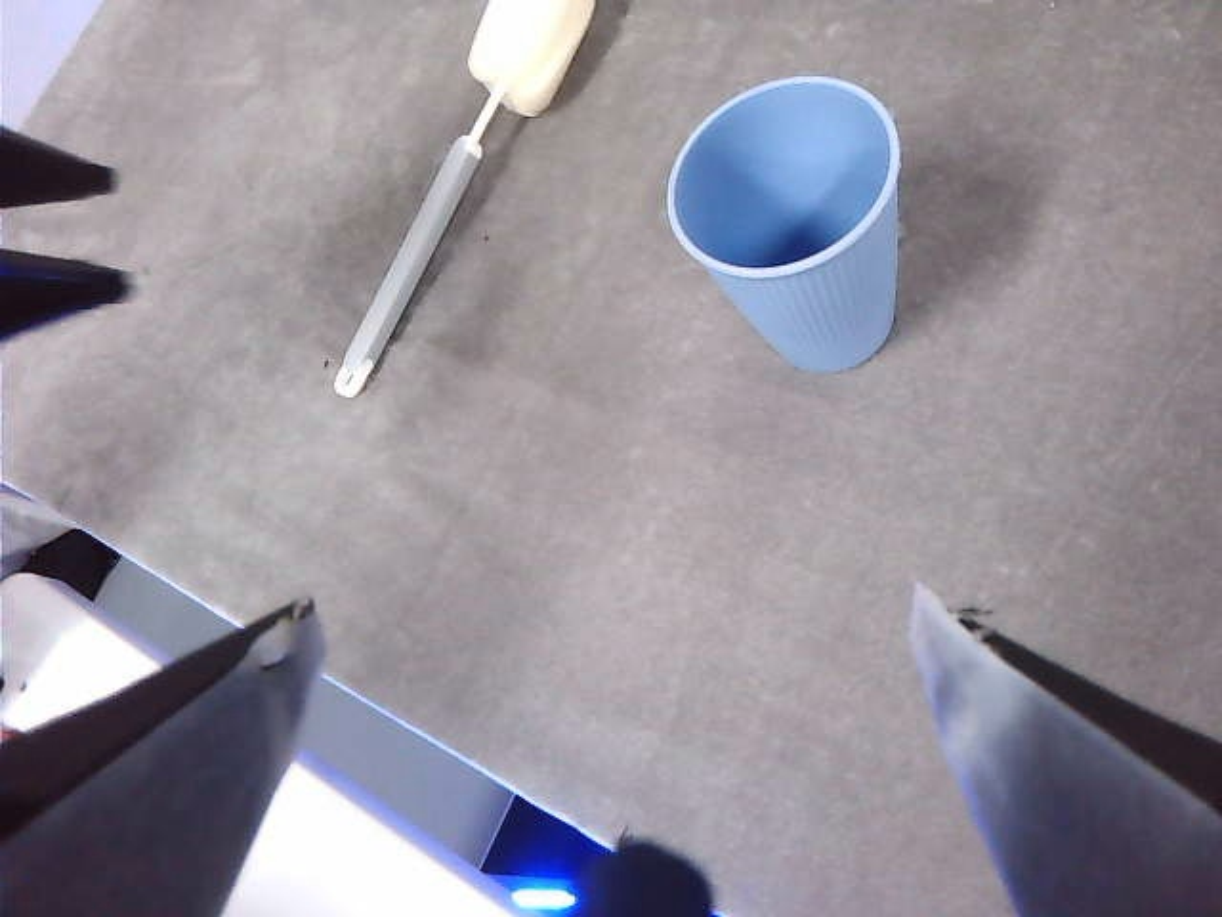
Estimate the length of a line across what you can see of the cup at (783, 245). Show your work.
Physical span ≈ 11.2 cm
Edges: (783, 79), (783, 358)
Apparent span = 358 − 79 = 279 px
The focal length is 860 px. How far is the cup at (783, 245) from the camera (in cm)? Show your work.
Depth = focal length × physical span ÷ apparent span = 860 × 11.2 ÷ 279 = 34.5 cm
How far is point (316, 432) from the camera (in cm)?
49.5
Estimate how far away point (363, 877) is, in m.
0.391
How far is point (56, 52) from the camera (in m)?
0.764
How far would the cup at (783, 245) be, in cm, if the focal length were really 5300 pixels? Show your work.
Depth = focal length × physical span ÷ apparent span = 5300 × 11.2 ÷ 279 = 212.8 cm
